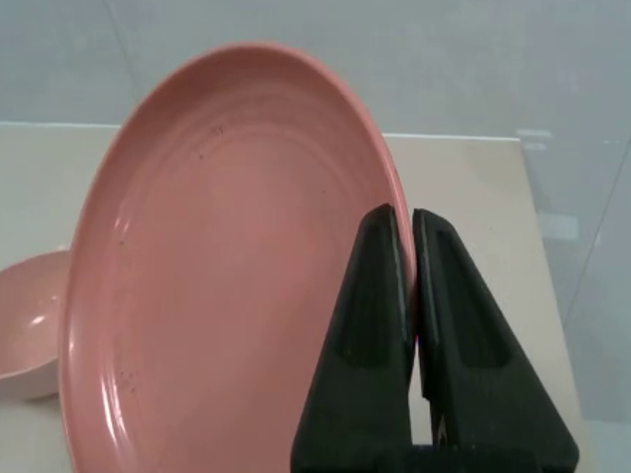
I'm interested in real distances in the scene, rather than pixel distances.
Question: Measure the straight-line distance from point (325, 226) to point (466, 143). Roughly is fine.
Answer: 63 cm

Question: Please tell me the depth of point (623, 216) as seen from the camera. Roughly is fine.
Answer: 76 cm

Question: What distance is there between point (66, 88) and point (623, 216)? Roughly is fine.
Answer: 97 cm

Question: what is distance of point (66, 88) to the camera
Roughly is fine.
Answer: 84 cm

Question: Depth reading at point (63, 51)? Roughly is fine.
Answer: 79 cm

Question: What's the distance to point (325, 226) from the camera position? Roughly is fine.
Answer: 16 cm

